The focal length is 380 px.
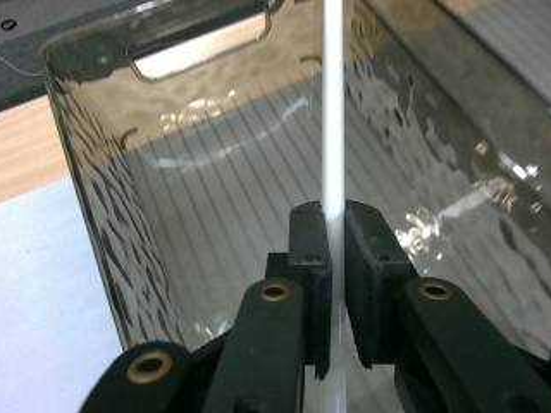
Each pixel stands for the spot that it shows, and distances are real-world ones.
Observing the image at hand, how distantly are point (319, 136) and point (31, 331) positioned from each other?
194 millimetres

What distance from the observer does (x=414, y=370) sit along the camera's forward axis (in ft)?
0.219

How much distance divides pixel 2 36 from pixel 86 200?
1447 millimetres

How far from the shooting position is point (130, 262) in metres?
0.163

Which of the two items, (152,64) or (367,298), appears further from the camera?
(152,64)

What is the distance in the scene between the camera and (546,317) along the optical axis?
152mm

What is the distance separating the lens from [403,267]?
74 millimetres

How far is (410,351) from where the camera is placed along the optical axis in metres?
0.068

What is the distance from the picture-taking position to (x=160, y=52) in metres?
0.220

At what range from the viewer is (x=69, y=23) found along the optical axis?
1.241 metres

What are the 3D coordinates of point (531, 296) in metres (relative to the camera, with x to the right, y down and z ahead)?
(0.113, 0.040, 0.157)

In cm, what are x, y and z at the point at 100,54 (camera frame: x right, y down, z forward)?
(-9.3, -8.1, 20.5)

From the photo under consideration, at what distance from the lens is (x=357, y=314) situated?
84mm

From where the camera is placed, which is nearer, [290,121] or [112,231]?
[112,231]

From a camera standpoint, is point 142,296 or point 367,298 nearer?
point 367,298

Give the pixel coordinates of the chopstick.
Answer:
(333, 104)

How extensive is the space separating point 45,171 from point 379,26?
0.237m

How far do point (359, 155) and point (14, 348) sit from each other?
217mm
